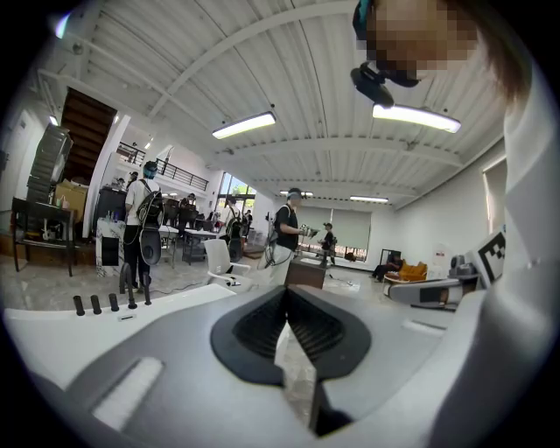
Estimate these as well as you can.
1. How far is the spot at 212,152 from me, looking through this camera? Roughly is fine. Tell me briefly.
Looks like 10 feet.
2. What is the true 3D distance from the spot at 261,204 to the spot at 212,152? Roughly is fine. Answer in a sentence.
I'd say 9 feet.
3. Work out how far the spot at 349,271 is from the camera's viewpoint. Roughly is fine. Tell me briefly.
15 feet.
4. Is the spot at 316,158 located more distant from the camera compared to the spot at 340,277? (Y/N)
N
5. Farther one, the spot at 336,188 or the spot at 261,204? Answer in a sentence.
The spot at 261,204 is farther.
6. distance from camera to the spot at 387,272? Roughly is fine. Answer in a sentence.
The spot at 387,272 sits about 11 feet away.
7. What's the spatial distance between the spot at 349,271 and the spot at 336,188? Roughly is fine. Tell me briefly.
Around 10 feet.
